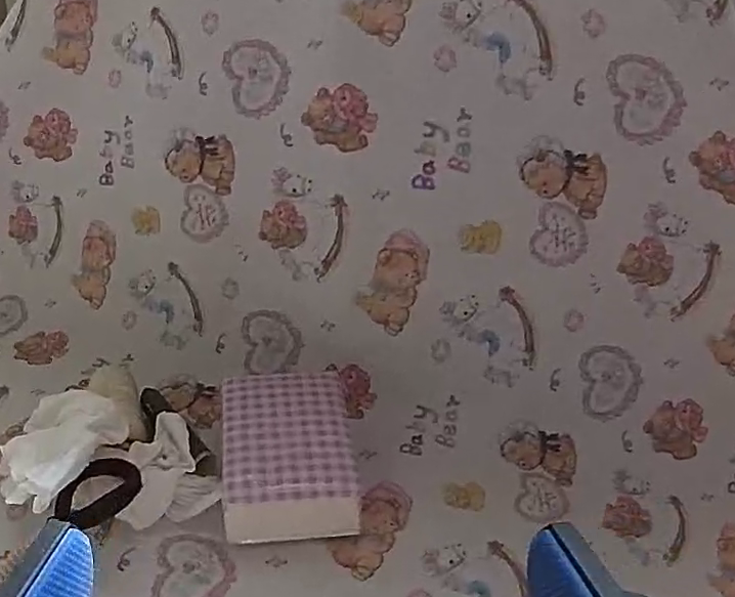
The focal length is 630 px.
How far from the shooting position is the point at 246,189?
0.961 ft

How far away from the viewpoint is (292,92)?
0.271 meters

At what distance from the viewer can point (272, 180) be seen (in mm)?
289

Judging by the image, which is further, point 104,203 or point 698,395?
point 104,203

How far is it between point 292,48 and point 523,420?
20.0cm

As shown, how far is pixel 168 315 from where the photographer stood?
0.324 m

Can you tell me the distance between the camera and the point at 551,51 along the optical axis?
23.2 cm

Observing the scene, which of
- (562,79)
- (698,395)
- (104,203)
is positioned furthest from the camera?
(104,203)

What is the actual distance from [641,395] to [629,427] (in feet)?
0.054

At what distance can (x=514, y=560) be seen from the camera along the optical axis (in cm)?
23.0

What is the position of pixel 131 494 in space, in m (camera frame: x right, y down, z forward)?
(-0.085, 0.070, 0.209)

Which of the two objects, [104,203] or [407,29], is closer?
[407,29]

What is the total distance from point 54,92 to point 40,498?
218mm

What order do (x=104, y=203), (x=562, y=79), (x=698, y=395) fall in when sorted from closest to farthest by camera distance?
(x=562, y=79)
(x=698, y=395)
(x=104, y=203)

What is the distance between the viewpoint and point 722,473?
270 mm

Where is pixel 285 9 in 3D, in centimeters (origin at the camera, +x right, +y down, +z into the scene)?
(-3.4, -12.8, 25.6)

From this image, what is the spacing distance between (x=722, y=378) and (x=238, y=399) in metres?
0.226

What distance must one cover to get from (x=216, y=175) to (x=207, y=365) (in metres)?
0.096

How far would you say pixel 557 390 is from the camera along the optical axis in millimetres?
287

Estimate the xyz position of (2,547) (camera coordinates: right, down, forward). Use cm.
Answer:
(-14.4, 9.7, 20.5)

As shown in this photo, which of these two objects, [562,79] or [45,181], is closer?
[562,79]

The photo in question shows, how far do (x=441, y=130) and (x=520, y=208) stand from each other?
0.047m

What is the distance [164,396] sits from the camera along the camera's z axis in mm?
292
